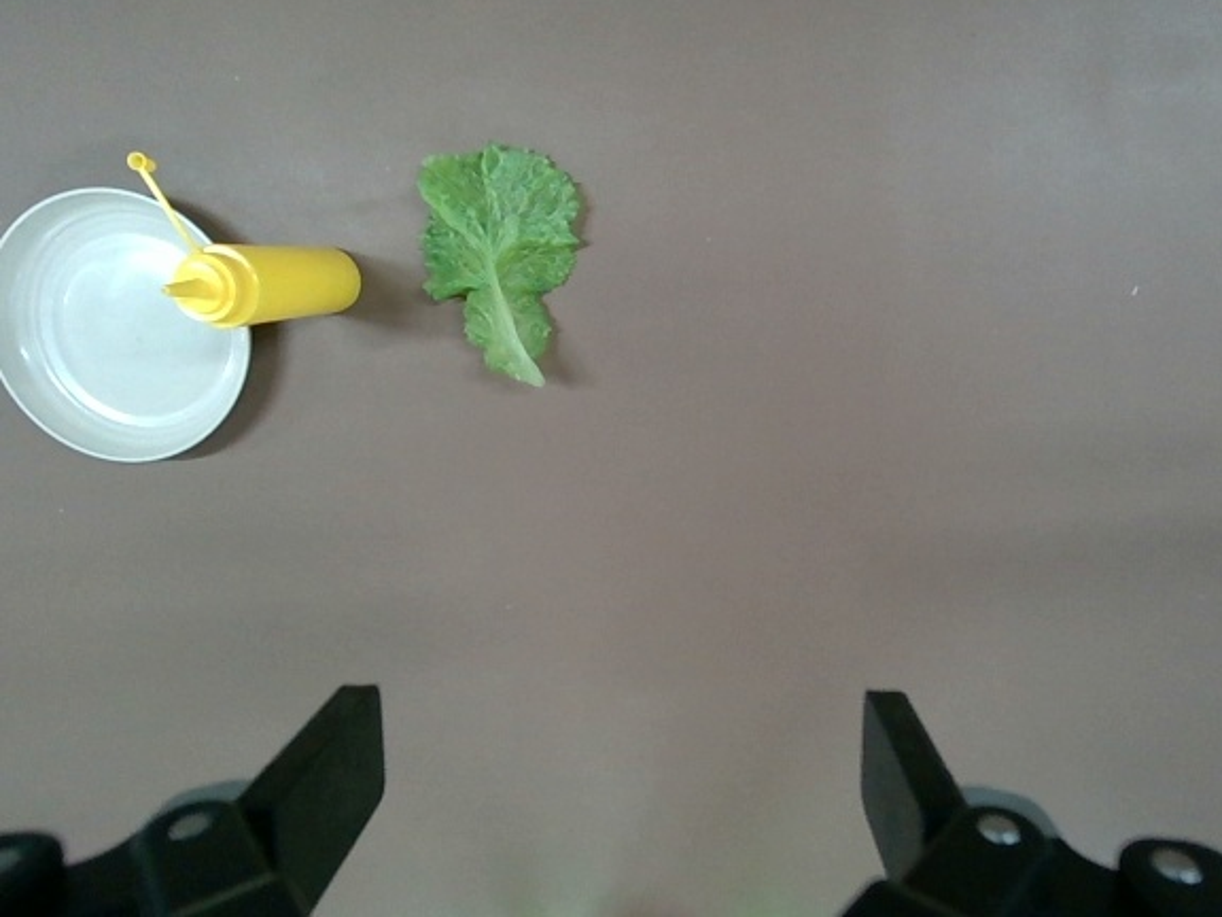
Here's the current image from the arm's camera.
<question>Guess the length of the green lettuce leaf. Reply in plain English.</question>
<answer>It's 156 mm long.</answer>
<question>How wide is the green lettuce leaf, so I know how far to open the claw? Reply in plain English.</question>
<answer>Approximately 104 mm.</answer>
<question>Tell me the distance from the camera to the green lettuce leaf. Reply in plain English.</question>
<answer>The green lettuce leaf sits about 567 mm away.</answer>
